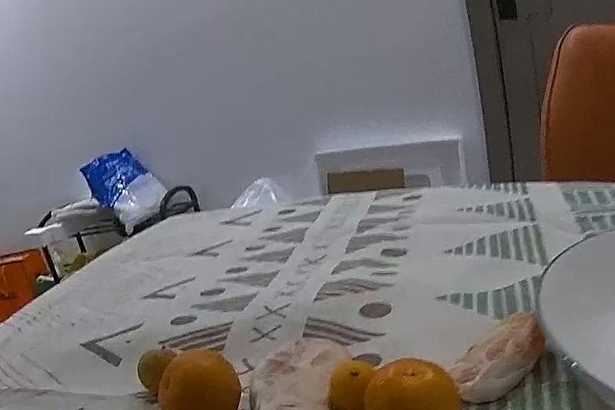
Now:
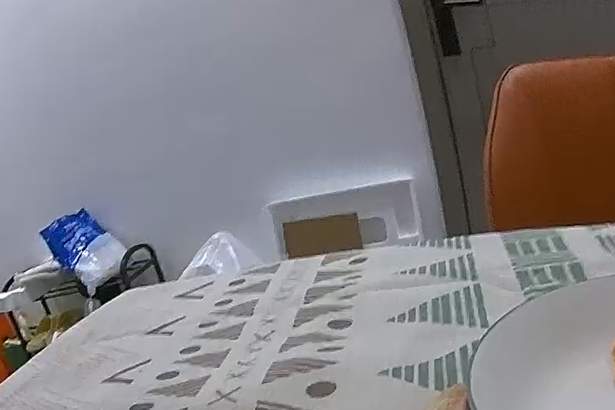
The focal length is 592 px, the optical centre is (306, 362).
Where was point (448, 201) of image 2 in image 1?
[496, 163]
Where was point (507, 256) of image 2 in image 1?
[565, 203]
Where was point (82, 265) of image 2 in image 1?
[121, 203]
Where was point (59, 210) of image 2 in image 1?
[101, 149]
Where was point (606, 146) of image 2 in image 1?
out of view
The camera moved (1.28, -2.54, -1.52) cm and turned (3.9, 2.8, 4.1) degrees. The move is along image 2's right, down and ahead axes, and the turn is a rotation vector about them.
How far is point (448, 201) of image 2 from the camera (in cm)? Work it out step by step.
Match in image 1: (496, 163)
Lens distortion: too large to triangulate
Depth ~ 169.2 cm
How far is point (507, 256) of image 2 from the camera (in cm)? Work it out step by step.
Match in image 1: (565, 203)
Lens distortion: too large to triangulate
Depth ~ 48.1 cm
